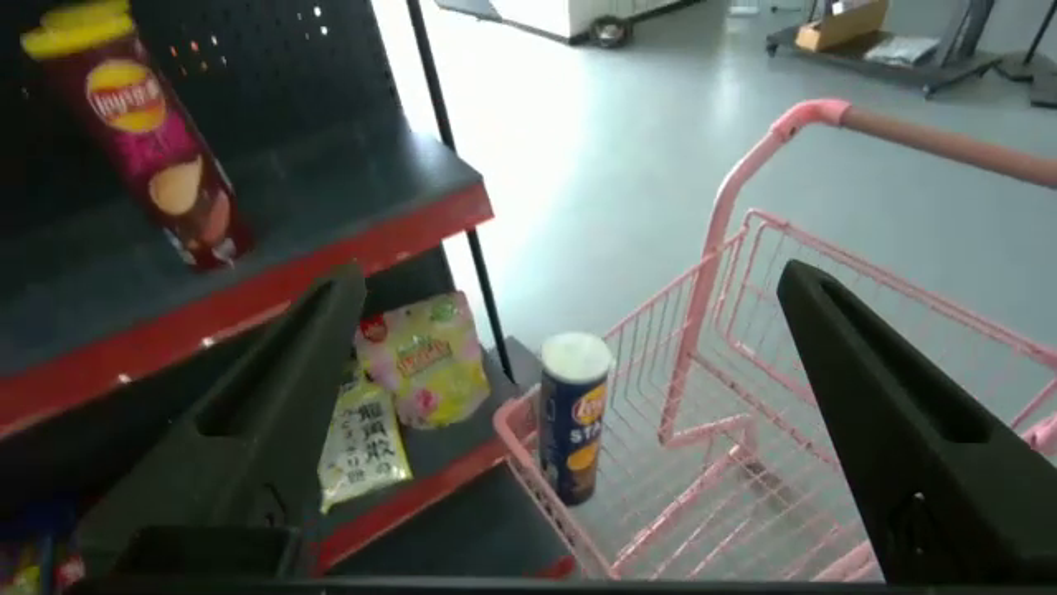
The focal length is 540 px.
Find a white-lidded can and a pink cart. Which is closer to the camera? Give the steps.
White-lidded can: pixel (572, 414), depth ≈ 52.8 cm
Pink cart: pixel (927, 141), depth ≈ 58.2 cm
Compare the depths: 52.8 < 58.2
Closer: white-lidded can
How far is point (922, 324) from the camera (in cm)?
153.7
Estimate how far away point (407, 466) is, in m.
0.80
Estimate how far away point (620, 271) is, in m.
1.95
